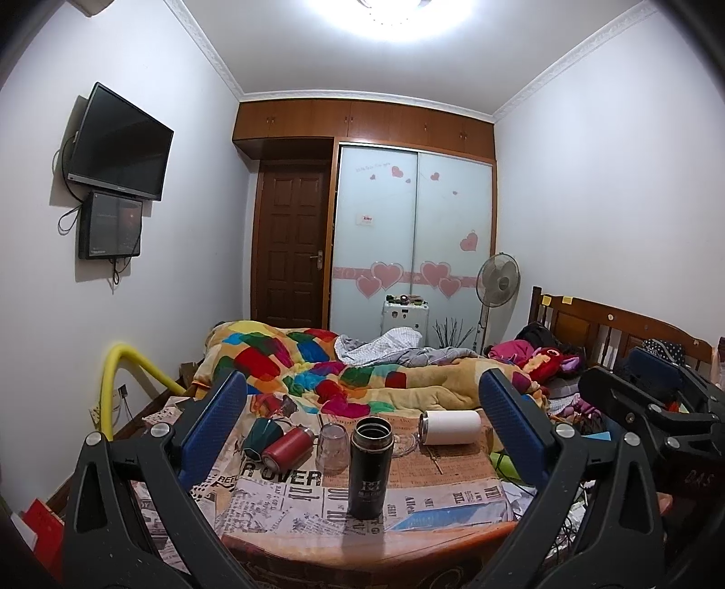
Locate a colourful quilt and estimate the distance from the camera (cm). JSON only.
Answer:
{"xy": [317, 367], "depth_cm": 117.5}

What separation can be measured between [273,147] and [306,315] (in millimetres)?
1884

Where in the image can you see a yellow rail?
(108, 385)

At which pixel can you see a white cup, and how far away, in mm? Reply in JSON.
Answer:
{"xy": [451, 426], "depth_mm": 553}

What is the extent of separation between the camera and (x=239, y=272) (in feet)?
9.561

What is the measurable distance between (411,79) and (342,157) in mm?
976

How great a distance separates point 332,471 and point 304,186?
9.763 ft

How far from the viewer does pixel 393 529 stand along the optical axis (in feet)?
1.132

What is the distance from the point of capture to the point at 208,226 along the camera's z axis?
2.077 meters

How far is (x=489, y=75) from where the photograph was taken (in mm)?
1553

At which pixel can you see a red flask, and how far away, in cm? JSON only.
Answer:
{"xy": [288, 446], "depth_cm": 49.3}

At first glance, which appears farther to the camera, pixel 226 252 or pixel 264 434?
pixel 226 252

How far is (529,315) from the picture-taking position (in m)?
1.768

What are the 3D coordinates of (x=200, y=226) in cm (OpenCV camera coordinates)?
(-131.0, -52.8, 191.9)

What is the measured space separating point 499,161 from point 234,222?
9.137 ft

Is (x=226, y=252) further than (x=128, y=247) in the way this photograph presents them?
Yes

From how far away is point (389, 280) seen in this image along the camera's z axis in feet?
8.230

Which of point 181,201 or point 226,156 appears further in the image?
point 226,156

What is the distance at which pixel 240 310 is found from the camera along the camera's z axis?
3.001 meters

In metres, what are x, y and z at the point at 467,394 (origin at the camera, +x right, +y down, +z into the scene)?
(0.378, 0.372, 0.910)

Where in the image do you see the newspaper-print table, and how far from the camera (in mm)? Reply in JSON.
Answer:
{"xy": [453, 494], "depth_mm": 420}

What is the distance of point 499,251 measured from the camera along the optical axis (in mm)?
2426

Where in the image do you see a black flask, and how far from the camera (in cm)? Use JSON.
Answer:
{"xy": [369, 466], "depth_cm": 34.0}
